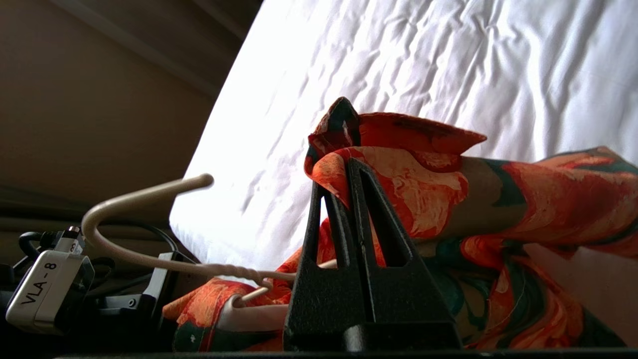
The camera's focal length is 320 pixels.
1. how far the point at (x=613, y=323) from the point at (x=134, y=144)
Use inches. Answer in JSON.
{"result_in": 58.9}
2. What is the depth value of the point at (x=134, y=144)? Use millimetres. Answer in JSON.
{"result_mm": 1330}
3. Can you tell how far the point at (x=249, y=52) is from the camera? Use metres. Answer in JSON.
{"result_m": 0.778}
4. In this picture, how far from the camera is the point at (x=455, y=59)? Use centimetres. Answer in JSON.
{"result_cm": 51.0}
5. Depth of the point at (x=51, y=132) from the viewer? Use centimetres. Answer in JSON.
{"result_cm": 111.8}
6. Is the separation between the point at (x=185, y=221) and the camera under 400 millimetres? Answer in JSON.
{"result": false}
